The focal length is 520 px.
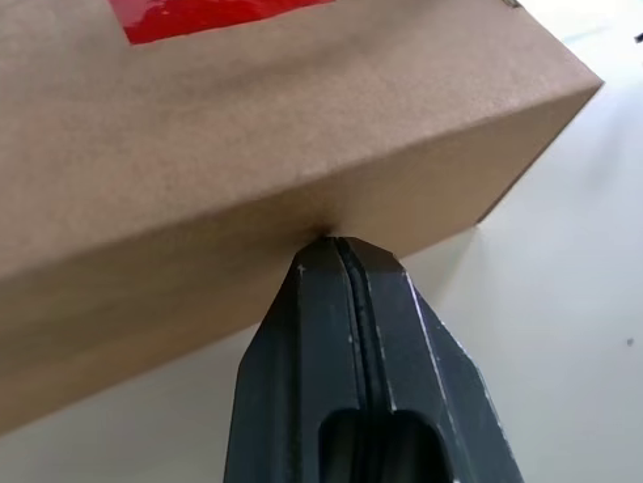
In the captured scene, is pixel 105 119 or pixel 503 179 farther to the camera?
pixel 503 179

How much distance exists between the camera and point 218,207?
0.069 metres

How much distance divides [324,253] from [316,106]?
0.024 meters

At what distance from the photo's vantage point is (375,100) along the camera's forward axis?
0.088 meters

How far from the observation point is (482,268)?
0.497 feet

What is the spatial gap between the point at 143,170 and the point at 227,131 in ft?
0.046

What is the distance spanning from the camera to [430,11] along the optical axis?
4.36 inches

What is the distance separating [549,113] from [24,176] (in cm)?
9.8

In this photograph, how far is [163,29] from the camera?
83 mm

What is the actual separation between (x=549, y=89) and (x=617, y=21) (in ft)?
0.686

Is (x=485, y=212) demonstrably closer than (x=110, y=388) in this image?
No

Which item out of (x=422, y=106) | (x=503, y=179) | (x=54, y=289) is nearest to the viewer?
(x=54, y=289)

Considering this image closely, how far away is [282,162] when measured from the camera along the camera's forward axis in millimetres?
75

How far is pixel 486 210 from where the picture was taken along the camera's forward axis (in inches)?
6.01

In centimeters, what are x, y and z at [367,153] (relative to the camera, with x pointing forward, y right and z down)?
(8.0, 0.7, -1.4)

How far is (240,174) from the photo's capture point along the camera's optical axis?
0.236 ft

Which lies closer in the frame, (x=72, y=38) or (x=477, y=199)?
(x=72, y=38)

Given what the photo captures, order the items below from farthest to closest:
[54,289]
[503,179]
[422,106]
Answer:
[503,179] > [422,106] > [54,289]

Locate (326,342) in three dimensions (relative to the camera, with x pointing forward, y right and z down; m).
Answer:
(0.063, 0.001, 0.012)

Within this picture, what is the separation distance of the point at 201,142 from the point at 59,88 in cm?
2.2

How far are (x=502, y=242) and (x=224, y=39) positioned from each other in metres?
0.108

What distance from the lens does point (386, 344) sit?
64 mm

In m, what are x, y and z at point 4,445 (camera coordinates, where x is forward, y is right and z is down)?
(0.099, -0.062, 0.040)
